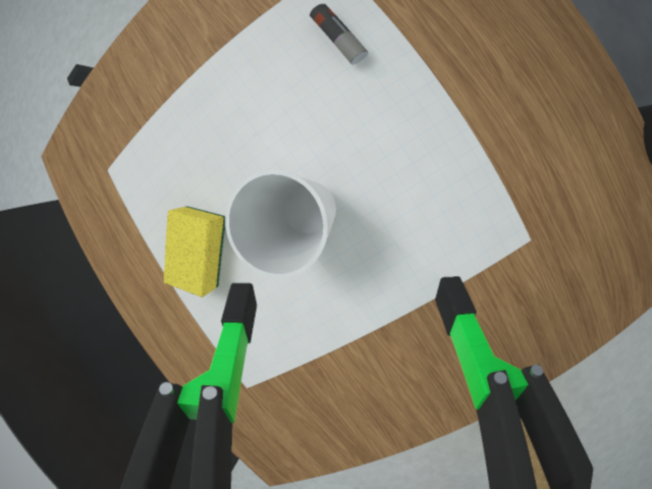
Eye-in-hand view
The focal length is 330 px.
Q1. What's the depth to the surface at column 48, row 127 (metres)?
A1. 1.455

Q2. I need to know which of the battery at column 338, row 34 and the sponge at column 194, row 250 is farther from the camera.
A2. sponge

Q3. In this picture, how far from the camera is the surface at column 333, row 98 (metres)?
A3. 0.300

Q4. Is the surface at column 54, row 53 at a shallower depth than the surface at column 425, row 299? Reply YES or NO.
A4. NO

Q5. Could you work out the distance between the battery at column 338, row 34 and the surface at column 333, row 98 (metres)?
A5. 0.065

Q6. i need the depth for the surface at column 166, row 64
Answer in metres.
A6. 0.327

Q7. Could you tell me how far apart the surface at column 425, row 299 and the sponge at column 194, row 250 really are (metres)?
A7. 0.247

